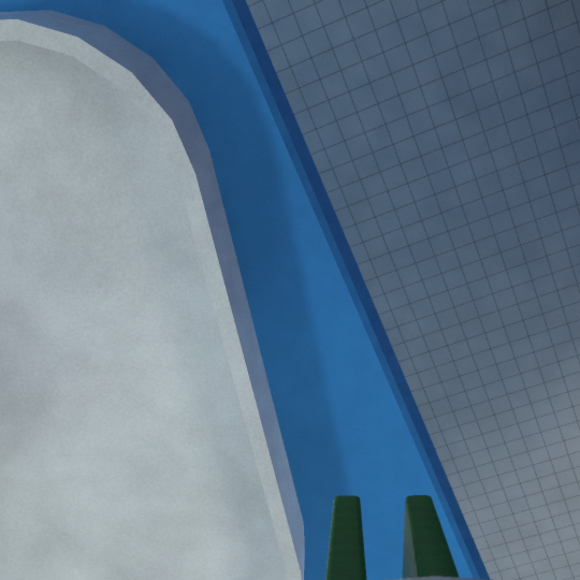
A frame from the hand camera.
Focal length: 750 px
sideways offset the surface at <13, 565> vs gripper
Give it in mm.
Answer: 124 millimeters left.
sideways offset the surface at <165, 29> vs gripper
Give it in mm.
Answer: 52 millimeters left.
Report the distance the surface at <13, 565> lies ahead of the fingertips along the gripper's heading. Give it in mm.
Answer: ~112 millimeters.
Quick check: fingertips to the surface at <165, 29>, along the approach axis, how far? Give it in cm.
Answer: ~10.9 centimeters.
